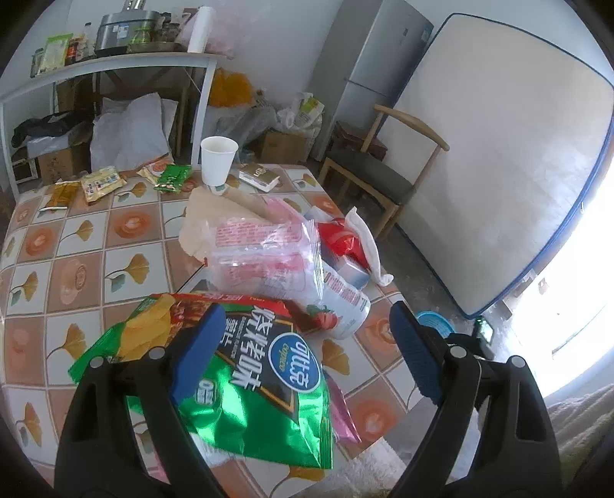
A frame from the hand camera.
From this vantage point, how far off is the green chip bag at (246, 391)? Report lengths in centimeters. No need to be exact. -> ~14 cm.
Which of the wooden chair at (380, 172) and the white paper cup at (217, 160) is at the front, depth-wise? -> The white paper cup.
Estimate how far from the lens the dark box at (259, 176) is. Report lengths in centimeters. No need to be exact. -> ~47 cm.
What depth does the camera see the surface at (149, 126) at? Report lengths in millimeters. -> ~995 mm.
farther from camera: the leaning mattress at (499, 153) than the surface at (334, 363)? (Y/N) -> Y.
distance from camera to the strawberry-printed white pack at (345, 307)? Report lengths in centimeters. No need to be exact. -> ~24 cm.
